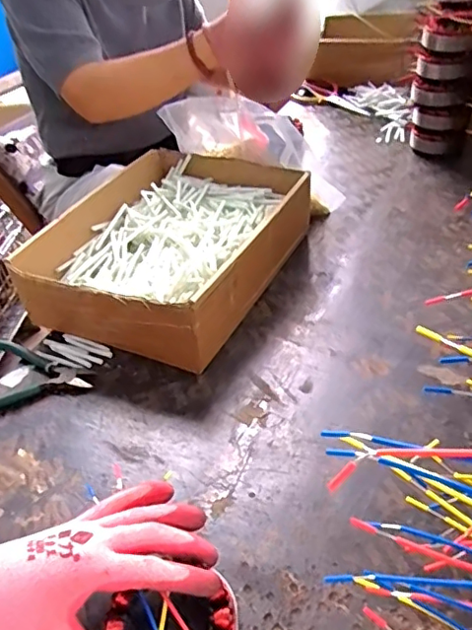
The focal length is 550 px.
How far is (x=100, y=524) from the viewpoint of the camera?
37.4 cm

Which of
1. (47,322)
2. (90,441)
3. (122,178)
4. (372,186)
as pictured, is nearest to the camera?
(90,441)

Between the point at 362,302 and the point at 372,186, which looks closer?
the point at 362,302

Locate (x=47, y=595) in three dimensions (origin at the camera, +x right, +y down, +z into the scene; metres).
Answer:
(-0.115, 0.172, 0.327)

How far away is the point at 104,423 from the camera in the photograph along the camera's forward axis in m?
0.527

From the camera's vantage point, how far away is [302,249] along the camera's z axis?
750 millimetres

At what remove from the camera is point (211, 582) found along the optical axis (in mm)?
349

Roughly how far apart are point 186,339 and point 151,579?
24.7 cm

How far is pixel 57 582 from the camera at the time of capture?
33.0 centimetres

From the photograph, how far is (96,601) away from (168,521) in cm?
8.1

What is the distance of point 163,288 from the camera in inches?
23.02

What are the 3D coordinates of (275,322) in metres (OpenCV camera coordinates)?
(0.045, 0.010, 0.632)

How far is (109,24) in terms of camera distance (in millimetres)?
949

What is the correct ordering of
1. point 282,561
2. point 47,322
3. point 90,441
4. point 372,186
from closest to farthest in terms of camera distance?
point 282,561 < point 90,441 < point 47,322 < point 372,186

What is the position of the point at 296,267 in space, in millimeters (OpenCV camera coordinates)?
(77, -59, 715)

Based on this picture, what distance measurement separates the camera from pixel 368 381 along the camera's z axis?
54.2 centimetres

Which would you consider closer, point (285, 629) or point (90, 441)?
point (285, 629)

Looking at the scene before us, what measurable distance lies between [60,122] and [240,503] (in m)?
0.796

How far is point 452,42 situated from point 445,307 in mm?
431

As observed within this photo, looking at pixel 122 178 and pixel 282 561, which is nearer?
pixel 282 561

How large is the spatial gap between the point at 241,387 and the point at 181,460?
10.2 centimetres

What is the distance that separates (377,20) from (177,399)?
1.106m

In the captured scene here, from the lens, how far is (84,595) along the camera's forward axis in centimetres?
33.3
